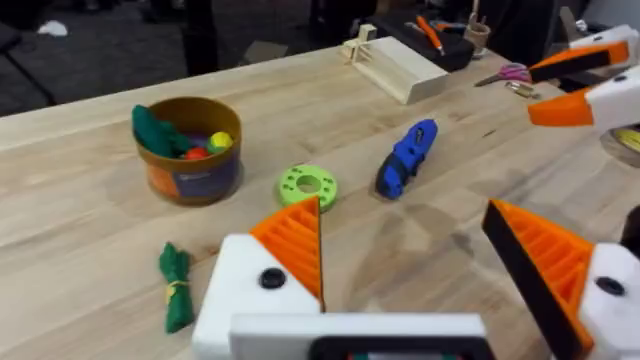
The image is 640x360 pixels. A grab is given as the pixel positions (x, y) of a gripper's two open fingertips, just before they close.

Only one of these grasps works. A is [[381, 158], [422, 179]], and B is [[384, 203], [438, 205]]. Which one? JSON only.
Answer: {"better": "A", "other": "slips"}

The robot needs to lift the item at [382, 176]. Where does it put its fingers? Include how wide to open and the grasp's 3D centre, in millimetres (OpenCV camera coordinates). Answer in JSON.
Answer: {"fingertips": [[386, 151], [425, 169]], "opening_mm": 73, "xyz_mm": [152, -40, 622]}

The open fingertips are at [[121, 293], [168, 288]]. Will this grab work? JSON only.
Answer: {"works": false, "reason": "finger_hits_object"}

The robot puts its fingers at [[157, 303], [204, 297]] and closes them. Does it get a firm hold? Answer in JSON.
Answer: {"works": true}

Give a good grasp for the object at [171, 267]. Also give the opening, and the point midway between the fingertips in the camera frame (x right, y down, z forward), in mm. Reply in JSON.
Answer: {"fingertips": [[157, 293], [199, 284]], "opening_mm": 46, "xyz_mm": [-161, 122, 425]}

